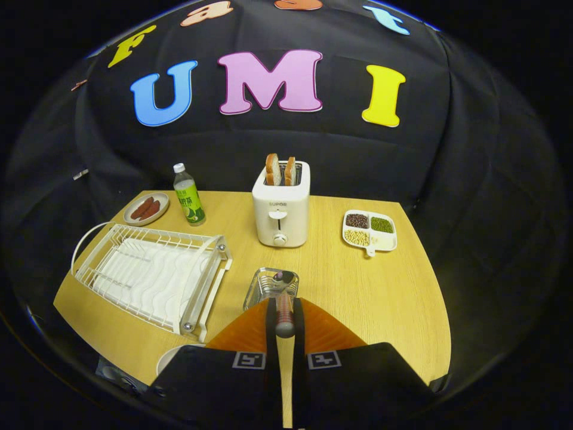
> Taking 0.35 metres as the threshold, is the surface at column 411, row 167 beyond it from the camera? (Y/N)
Y.
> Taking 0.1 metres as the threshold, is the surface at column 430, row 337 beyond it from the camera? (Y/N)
Y.
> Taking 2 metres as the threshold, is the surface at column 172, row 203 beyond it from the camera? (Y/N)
N.
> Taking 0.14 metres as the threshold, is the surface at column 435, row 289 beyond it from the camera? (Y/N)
Y.
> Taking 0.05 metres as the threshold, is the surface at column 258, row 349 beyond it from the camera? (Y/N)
Y.
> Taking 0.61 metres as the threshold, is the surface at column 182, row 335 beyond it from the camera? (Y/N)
N.
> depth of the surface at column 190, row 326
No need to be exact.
0.24 metres.
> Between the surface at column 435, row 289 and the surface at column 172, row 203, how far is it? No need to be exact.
0.90 metres.
